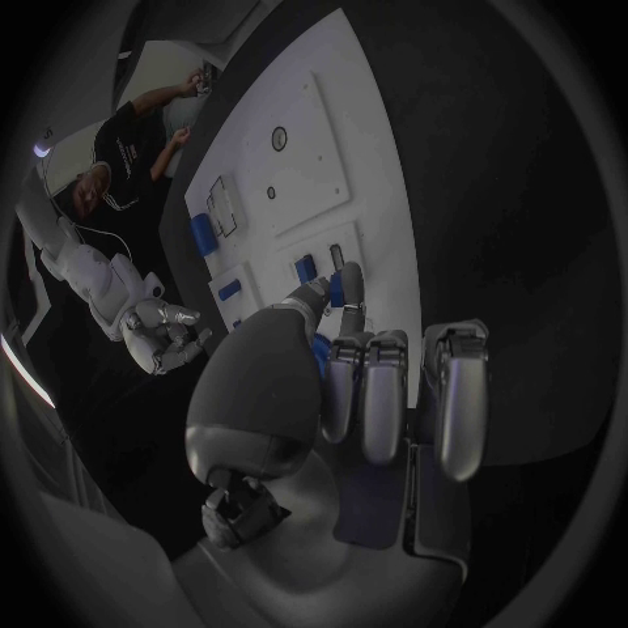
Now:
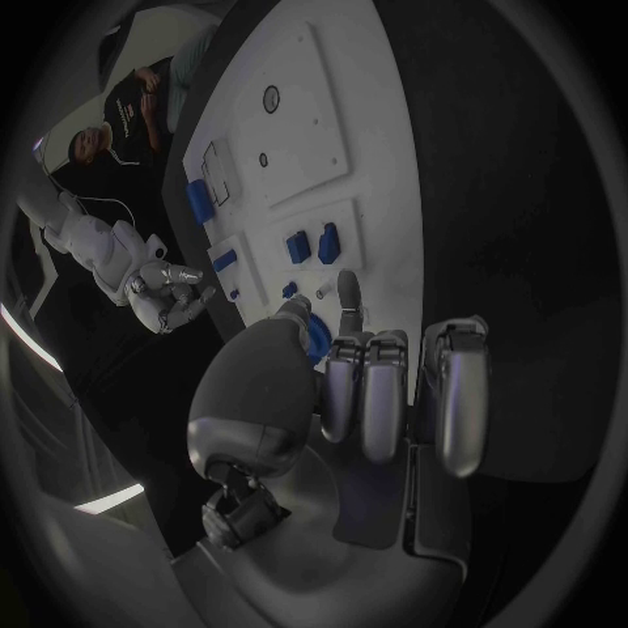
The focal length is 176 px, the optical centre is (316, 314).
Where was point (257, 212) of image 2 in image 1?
[262, 242]
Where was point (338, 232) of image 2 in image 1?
[342, 252]
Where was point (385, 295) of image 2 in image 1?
[386, 303]
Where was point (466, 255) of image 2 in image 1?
[452, 256]
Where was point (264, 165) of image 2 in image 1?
[272, 197]
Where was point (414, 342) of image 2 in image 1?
[416, 343]
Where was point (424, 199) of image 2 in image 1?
[413, 215]
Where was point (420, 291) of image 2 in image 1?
[417, 294]
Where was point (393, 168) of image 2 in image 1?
[386, 192]
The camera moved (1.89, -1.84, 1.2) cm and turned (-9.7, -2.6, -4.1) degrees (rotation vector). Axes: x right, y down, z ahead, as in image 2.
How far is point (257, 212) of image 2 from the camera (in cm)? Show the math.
Match in image 1: (262, 242)
Lens distortion: too large to triangulate
Estimated depth: about 20.3 cm
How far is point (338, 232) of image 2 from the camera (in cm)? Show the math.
Match in image 1: (342, 252)
Lens distortion: too large to triangulate
Estimated depth: about 14.8 cm
